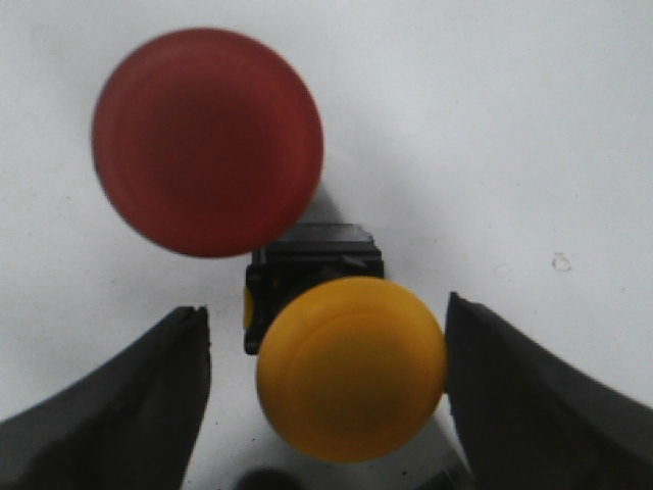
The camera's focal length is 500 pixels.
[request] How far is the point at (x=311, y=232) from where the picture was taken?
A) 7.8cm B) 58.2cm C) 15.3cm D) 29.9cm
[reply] C
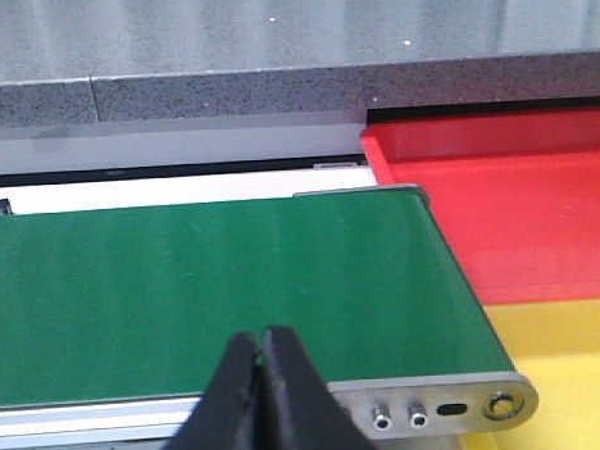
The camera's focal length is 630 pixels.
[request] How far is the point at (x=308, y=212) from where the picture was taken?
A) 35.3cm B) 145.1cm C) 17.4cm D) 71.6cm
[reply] A
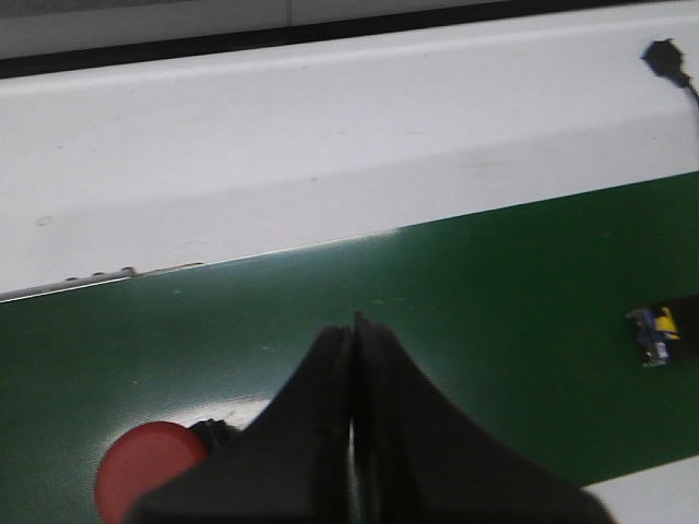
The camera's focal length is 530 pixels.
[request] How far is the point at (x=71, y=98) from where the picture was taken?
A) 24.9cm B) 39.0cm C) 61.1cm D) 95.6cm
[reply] B
